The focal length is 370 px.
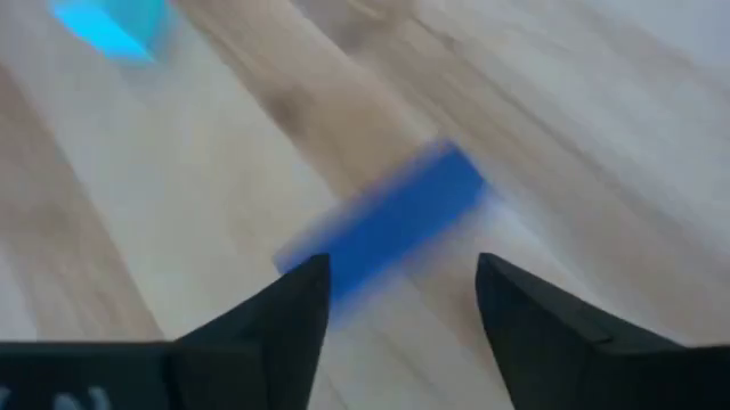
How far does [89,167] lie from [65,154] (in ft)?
0.062

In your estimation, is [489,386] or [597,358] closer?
[597,358]

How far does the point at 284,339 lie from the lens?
2.60 inches

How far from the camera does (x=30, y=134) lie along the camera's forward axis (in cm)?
18.9

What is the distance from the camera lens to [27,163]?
0.604 ft

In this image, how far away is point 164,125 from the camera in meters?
0.173

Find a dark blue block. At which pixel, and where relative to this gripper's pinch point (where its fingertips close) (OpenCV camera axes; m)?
[382,222], offset (-0.006, -0.013, 0.030)

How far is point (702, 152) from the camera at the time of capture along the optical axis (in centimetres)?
12.4

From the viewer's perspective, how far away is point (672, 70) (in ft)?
0.436

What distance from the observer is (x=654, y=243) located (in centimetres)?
11.9

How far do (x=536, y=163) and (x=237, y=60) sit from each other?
141 millimetres

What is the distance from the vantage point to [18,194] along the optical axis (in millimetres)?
180

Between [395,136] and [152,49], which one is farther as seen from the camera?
[152,49]

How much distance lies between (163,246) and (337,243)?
77mm

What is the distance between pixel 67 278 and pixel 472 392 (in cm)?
17.4

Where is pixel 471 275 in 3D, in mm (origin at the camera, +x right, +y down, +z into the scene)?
(36, 24, 128)

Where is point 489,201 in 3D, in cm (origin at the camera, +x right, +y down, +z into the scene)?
(4.4, -0.2, 13.3)

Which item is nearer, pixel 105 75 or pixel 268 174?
pixel 268 174
